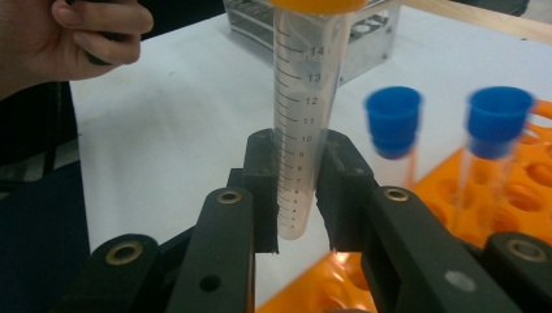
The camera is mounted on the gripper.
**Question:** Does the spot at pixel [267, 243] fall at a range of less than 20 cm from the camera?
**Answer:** Yes.

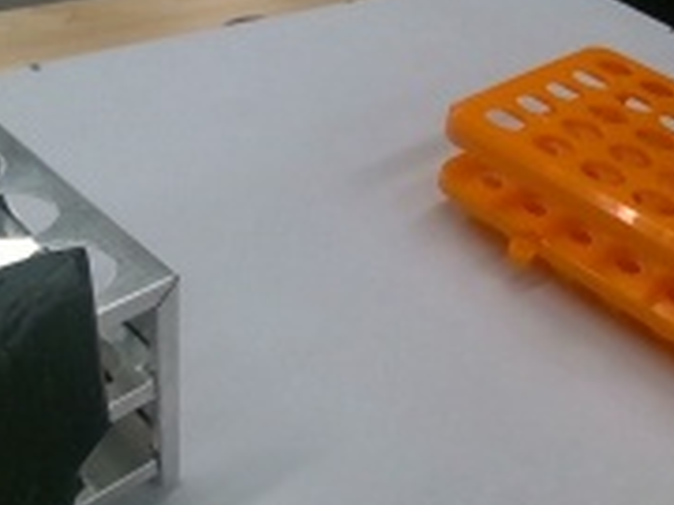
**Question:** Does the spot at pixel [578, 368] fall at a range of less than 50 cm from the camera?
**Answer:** Yes.

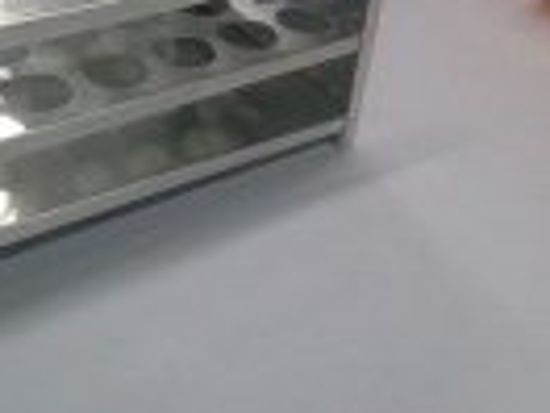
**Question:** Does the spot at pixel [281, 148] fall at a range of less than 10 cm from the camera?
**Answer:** No.

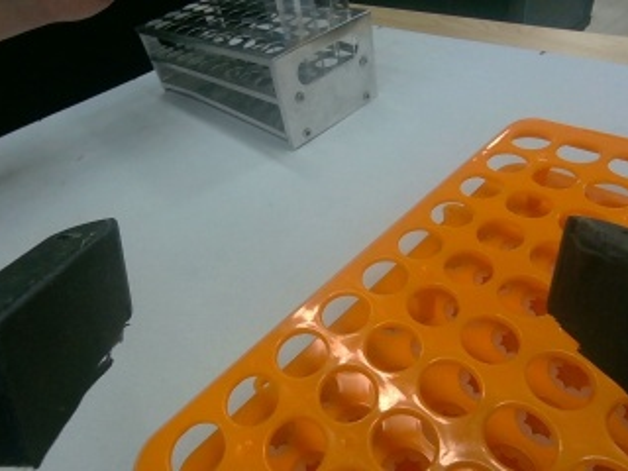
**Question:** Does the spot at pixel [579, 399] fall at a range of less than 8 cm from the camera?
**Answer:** No.

